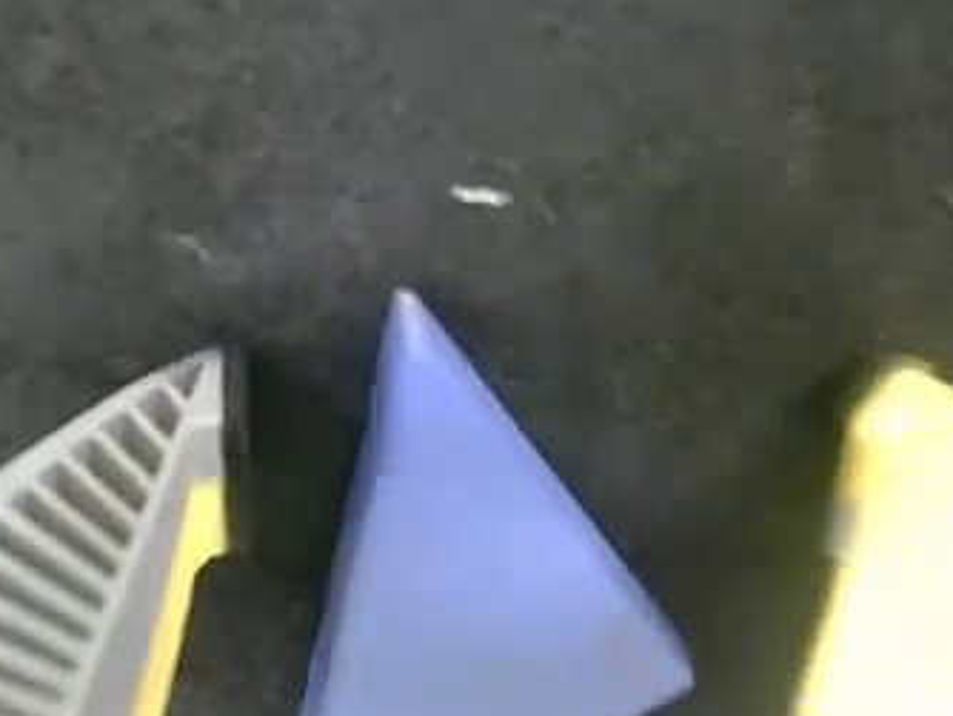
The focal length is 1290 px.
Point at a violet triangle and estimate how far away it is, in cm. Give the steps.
Position in the image: (463, 620)
Opposite edges: (330, 586), (692, 665)
Apparent size = sqrt((692 - 330)**2 + (665 - 586)**2) = 371 px
Actual size ~ 3.6 cm
Depth = focal length * actual size / apparent size = 1290 * 3.6 / 371 = 12.5 cm
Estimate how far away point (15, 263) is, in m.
0.103
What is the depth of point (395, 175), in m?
0.102
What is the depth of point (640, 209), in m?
0.104
